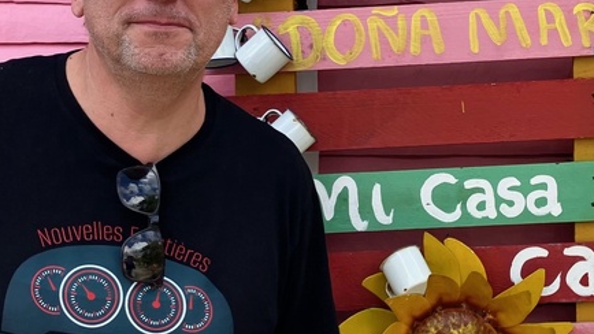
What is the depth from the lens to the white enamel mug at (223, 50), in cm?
199.5
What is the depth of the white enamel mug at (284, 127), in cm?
197.7
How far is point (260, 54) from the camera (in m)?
1.966
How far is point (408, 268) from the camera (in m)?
1.944
